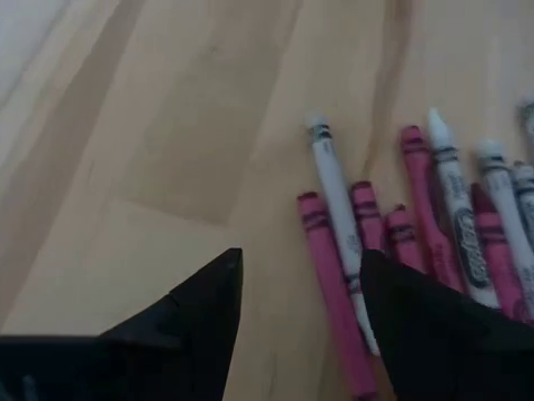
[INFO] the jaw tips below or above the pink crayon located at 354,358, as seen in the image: Above
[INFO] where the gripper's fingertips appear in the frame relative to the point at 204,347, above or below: Above
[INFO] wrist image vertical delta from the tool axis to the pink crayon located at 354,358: 0.030 m down
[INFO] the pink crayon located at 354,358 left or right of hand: Right
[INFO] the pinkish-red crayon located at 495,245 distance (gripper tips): 0.070 m
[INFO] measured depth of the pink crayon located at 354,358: 0.114 m
